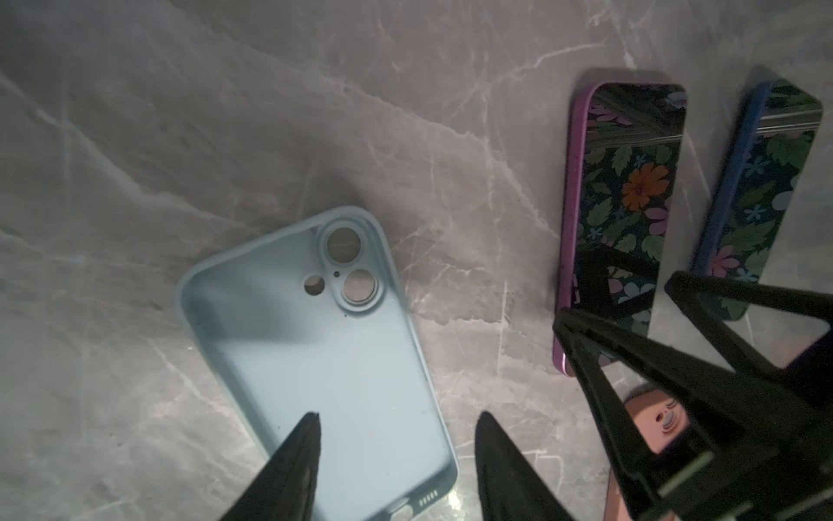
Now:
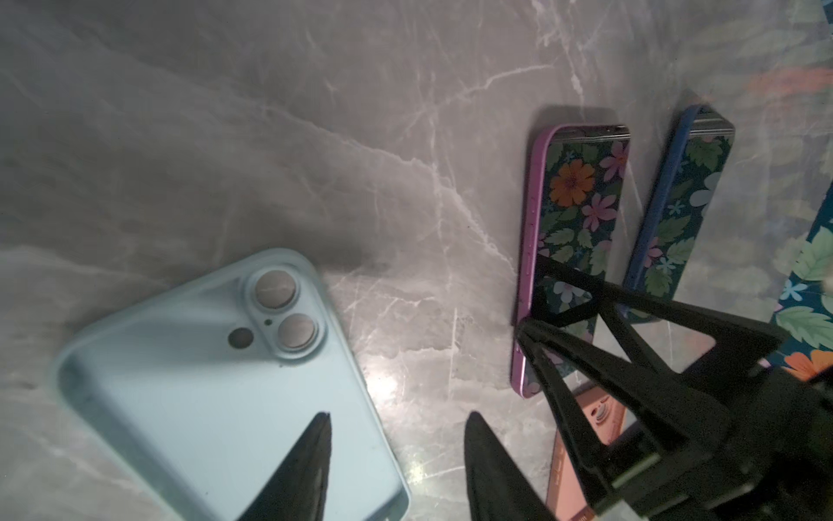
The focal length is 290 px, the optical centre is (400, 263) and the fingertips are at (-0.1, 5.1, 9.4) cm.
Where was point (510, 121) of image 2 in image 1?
[560, 98]
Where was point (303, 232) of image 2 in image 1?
[369, 195]
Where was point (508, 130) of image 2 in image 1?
[558, 107]
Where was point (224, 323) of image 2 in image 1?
[302, 270]
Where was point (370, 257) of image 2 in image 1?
[425, 223]
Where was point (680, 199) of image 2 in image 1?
[759, 202]
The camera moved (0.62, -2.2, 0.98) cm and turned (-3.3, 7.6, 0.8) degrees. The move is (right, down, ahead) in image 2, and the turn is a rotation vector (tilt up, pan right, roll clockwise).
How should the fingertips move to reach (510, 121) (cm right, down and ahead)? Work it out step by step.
Match in image 1: (560, 98)
Lens distortion: small
Without the rotation = (560, 98) rotated by (3.3, -7.6, -0.8) degrees = (515, 84)
Shift in y = 84 − 121 = -37 px
Pixels from centre = 84 − 263 = -179 px
Depth = (focal length × move down − pixels from centre × move ahead) ÷ shift = (290 × (-2.2) − (-179) × 0.98) ÷ (-37) = (-638 − (-175.42)) ÷ (-37) = -462.58 ÷ (-37) = 12.5 cm
Right of the camera ≈ 4.8 cm
Down from the camera ≈ -5.7 cm
Offset = (right, down, depth) − fingertips = (4.8, -5.7, 12.5) − (-0.1, 5.1, 9.4) = (4.9, -10.8, 3.1) cm
Between the fingers? no
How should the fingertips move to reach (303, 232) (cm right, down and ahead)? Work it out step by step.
Match in image 1: (369, 195)
Lens distortion: small
Without the rotation = (369, 195) rotated by (3.3, -7.6, -0.8) degrees = (327, 176)
Shift in y = 176 − 232 = -56 px
Pixels from centre = 176 − 263 = -87 px
Depth = (focal length × move down − pixels from centre × move ahead) ÷ shift = (290 × (-2.2) − (-87) × 0.98) ÷ (-56) = (-638 − (-85.26)) ÷ (-56) = -552.74 ÷ (-56) = 9.9 cm
Right of the camera = (x − centre x) × depth ÷ focal length = (303 − 400) × 9.9 ÷ 290 = -3.3 cm
Down from the camera = (y − centre y) × depth ÷ focal length = (232 − 263) × 9.9 ÷ 290 = -1.1 cm
Offset = (right, down, depth) − fingertips = (-3.3, -1.1, 9.9) − (-0.1, 5.1, 9.4) = (-3.2, -6.2, 0.5) cm
Between the fingers? no
